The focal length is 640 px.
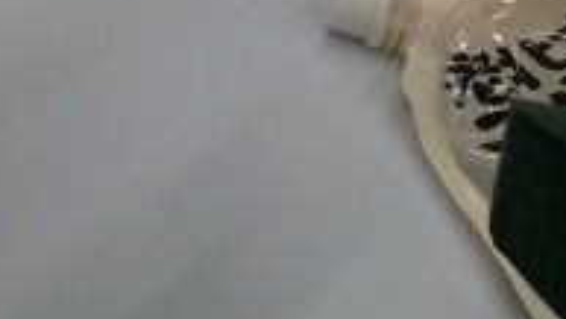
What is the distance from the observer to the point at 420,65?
21.1 cm

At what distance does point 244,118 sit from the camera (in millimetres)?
203

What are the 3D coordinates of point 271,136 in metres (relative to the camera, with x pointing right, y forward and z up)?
(-0.004, 0.201, 0.007)

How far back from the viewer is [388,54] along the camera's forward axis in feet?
0.73

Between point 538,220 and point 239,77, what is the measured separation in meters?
0.13

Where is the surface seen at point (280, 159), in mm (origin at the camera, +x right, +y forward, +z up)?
(-2, 197, 0)

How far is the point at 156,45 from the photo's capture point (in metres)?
0.21

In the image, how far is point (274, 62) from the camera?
0.706 ft

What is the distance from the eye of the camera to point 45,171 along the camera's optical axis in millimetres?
185

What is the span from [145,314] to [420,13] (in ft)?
0.42

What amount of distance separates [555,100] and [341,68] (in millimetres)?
63

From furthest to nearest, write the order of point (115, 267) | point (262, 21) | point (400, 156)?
point (262, 21)
point (400, 156)
point (115, 267)

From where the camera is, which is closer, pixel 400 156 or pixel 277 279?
pixel 277 279

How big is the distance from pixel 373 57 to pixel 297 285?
0.278 ft

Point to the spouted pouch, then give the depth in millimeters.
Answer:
(558,80), 211 millimeters

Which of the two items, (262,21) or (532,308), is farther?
(262,21)

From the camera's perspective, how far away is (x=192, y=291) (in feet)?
0.57

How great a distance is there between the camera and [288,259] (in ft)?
0.60
